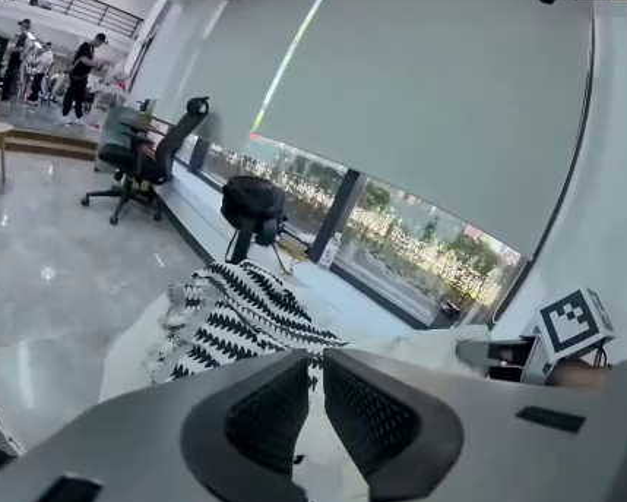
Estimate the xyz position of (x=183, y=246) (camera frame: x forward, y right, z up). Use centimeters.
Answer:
(148.9, -95.4, 2.7)

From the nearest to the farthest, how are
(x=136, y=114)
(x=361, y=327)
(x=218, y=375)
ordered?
1. (x=218, y=375)
2. (x=361, y=327)
3. (x=136, y=114)

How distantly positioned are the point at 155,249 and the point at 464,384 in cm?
164.7

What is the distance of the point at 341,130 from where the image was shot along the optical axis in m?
1.06

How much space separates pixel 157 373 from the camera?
0.41 meters

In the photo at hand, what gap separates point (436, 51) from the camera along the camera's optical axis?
2.517ft

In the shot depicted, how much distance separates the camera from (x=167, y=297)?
23.85 inches

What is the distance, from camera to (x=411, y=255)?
3.502 feet

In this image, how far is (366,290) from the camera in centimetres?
112.1

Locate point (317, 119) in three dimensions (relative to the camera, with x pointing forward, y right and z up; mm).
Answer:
(1129, 25, 742)

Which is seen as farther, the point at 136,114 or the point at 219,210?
the point at 136,114

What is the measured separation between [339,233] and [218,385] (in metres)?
1.08

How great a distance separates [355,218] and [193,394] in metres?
1.21

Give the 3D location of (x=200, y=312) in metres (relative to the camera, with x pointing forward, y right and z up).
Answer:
(0.557, -0.306, -0.170)

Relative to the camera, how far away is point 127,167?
123.7 centimetres

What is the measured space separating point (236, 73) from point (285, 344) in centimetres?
206.1

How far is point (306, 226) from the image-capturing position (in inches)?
54.47

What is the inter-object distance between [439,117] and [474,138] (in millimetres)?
180

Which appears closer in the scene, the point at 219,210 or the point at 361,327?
the point at 361,327

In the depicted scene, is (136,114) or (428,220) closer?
(428,220)

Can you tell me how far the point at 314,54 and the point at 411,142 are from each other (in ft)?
2.96

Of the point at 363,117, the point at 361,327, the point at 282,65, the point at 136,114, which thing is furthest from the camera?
the point at 136,114

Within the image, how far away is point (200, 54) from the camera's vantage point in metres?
1.81
